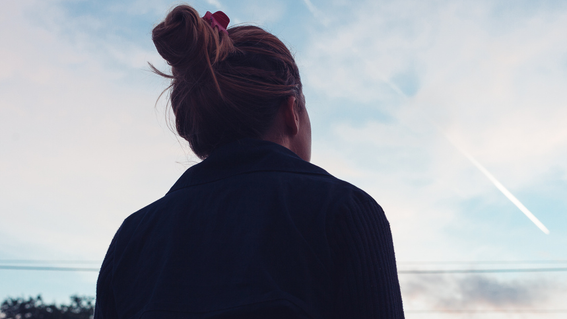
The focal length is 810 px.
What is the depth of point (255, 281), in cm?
95.2
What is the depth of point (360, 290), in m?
0.965
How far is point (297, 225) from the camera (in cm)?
98.2
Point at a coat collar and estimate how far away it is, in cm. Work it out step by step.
Pixel: (243, 162)
Endpoints: (169, 190), (327, 172)
Size in the image = √((327 - 169)² + (190 - 172)²) = 159 px
Real size ≈ 21.0 cm
Distance from the camera = focal length · real size / size in the image = 810 · 21.0 / 159 = 107.0 cm
